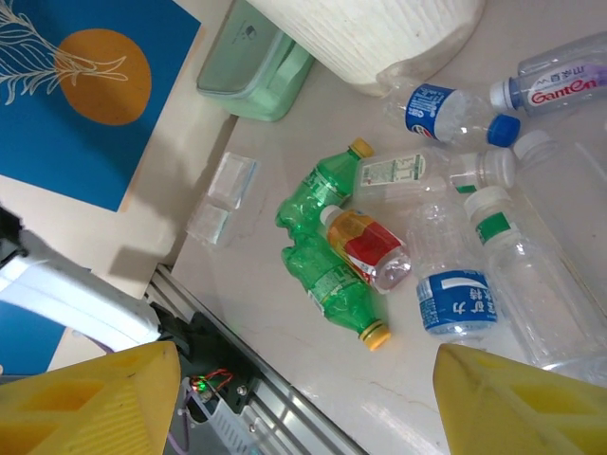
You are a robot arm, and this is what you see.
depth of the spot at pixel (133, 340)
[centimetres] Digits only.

45.9

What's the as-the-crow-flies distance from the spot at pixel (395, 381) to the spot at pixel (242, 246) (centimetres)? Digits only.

34.4

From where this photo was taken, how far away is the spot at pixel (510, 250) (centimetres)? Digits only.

30.6

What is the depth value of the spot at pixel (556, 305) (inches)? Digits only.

10.6

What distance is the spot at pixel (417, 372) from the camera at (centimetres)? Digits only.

38.0

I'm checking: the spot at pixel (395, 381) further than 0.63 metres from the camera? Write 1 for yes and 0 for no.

0

